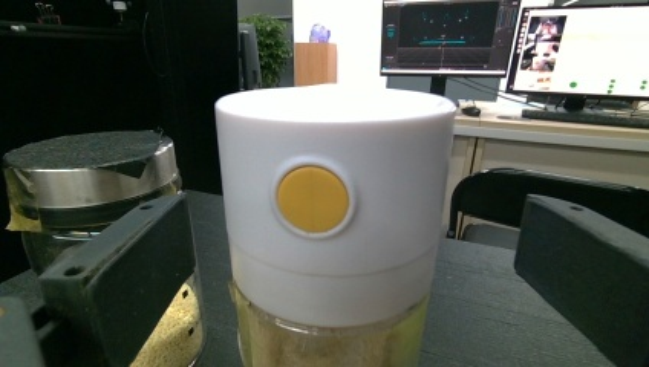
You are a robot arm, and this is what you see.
1. Please tell me whether point 562,16 or the white-lidded jar at 331,230 is farther from the camera.
point 562,16
2. Figure out the depth difference between point 81,115 and the closer point 345,112
In inches, please.
44.1
3. How far is point 617,156 from where the picture was taken? In inches, please.
46.9
4. Range to point 570,263? In inches, please.
3.0
5. is point 508,144 further away than 30 in from cam
Reply YES or NO.
YES
6. How far is point 502,136 from where the picture was taken? In inches, please.
50.9
